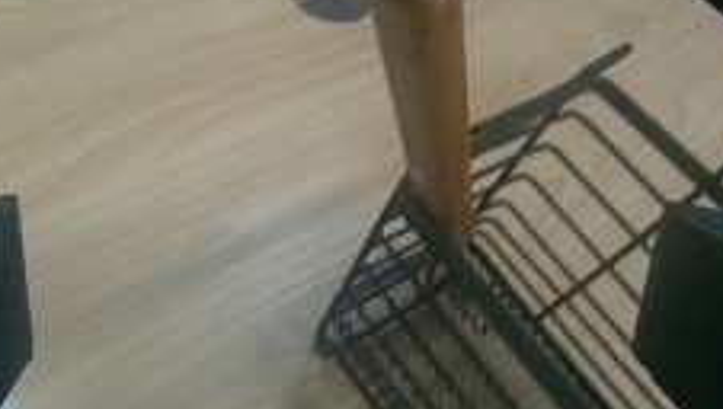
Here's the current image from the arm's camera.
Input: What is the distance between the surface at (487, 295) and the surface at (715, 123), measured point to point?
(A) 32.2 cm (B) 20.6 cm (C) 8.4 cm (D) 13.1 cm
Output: (A)
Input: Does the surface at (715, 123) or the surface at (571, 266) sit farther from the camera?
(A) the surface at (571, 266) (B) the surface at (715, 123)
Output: (B)
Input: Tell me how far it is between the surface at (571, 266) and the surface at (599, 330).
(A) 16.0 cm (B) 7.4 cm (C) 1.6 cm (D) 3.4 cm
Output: (D)
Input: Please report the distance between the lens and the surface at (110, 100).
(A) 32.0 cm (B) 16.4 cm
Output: (A)
